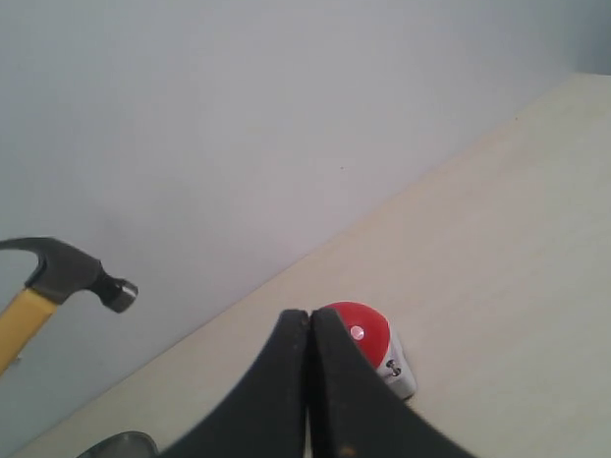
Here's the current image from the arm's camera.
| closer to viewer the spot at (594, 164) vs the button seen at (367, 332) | the button seen at (367, 332) |
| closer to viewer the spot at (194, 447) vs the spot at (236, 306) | the spot at (194, 447) |
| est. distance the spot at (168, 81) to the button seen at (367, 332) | 34.5 cm |
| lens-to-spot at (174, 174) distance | 57.3 cm |
